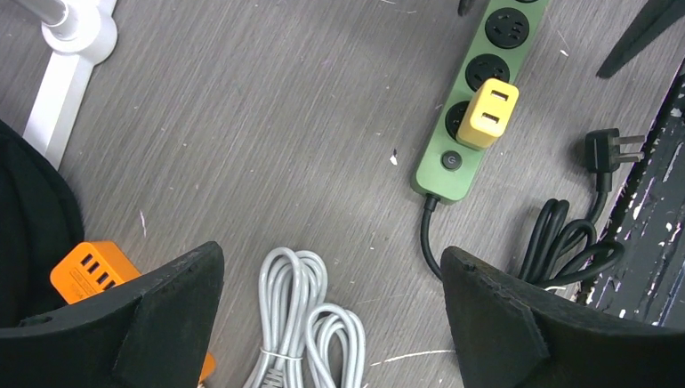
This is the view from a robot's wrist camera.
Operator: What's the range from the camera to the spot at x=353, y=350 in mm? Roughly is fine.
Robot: About 313 millimetres.
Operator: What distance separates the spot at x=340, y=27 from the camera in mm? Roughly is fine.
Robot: About 368 millimetres.
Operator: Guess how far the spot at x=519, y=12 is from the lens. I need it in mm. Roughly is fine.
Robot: About 331 millimetres.
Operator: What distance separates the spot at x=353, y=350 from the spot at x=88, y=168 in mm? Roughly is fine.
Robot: About 300 millimetres.
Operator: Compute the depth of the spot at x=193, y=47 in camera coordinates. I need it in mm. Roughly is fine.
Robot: About 373 millimetres.
